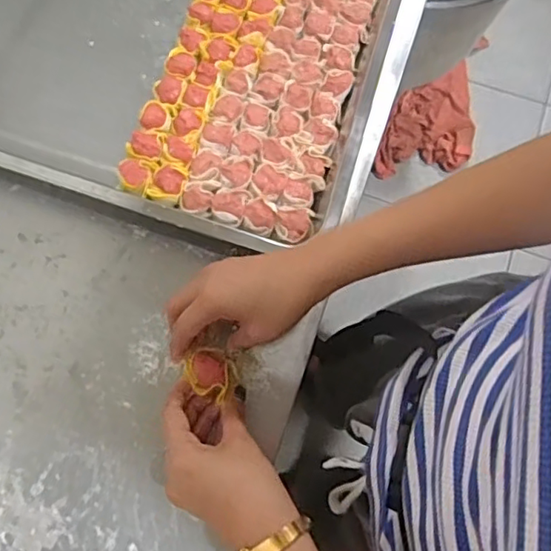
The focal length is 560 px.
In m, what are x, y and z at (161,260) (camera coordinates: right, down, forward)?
(-0.103, -0.014, 0.500)

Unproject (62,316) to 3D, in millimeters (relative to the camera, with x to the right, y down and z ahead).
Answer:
(-186, 36, 478)

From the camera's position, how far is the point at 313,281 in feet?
1.320

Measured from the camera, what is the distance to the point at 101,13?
21.46 inches

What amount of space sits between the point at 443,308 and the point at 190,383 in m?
0.208

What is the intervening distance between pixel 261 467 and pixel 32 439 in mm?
191

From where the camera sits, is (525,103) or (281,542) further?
(525,103)

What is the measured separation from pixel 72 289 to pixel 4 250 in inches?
2.90

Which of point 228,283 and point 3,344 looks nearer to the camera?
point 228,283

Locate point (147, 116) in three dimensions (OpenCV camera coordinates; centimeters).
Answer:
(-11.7, -14.6, 49.5)

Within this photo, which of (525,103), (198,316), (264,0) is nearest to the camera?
(198,316)

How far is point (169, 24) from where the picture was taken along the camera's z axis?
21.92 inches

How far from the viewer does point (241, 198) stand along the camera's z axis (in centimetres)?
49.3

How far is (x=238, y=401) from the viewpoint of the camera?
0.454 meters

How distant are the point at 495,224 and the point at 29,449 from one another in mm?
385

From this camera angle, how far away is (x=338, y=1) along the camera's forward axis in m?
0.540

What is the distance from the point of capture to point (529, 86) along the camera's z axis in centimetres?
151.8

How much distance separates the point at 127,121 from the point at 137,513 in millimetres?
341

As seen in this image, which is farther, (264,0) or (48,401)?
(264,0)

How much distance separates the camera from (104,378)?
473 millimetres

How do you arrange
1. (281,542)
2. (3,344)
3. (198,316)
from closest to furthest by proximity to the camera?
1. (281,542)
2. (198,316)
3. (3,344)

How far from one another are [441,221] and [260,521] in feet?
0.732

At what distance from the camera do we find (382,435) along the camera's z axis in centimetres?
40.1
